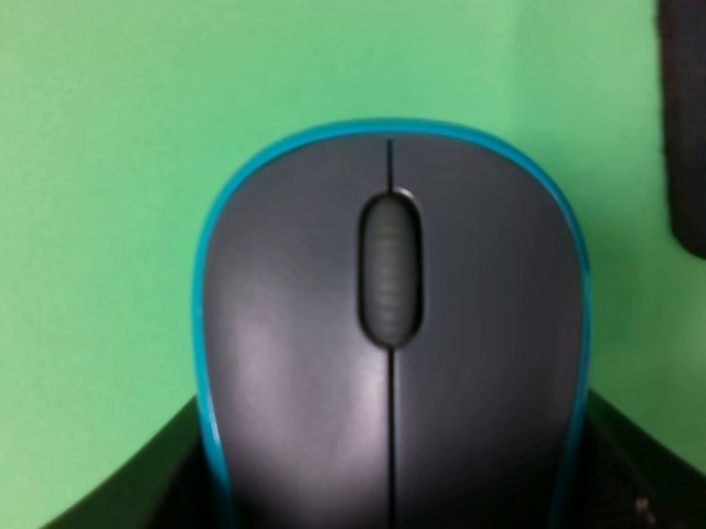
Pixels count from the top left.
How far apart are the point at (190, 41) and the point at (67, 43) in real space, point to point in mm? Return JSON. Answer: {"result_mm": 34}
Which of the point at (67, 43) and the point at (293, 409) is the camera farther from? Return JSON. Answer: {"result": "point at (67, 43)"}
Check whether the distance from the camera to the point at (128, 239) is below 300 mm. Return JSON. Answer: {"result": true}
